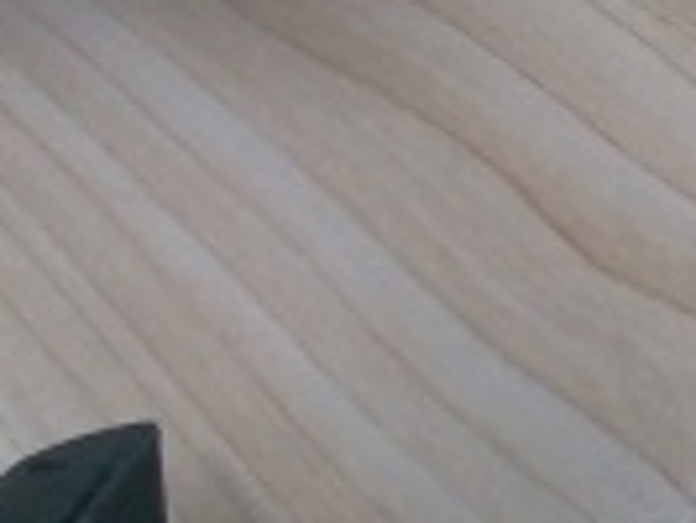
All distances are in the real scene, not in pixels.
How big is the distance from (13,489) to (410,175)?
68mm

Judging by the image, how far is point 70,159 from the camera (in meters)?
0.140

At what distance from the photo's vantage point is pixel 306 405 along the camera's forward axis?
11.7 cm

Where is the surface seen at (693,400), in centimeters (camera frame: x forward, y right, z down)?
(11.3, 3.5, 1.4)

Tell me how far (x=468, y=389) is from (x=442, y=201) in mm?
25

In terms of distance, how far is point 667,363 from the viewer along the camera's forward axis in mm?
115

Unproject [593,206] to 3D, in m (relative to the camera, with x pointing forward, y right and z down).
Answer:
(0.129, 0.028, -0.006)

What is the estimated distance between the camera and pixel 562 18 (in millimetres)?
147

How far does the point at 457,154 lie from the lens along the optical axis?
0.443 feet

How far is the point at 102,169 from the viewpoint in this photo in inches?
5.48

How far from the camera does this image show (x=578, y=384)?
0.378 ft

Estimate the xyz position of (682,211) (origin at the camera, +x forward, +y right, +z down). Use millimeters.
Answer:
(127, 38, -6)

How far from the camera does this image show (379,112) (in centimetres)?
14.0

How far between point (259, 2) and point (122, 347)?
0.054 m

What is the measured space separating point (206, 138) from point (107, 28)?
0.024 metres

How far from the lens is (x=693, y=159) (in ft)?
0.431

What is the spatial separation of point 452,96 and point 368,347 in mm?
37

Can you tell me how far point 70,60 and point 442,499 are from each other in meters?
0.076
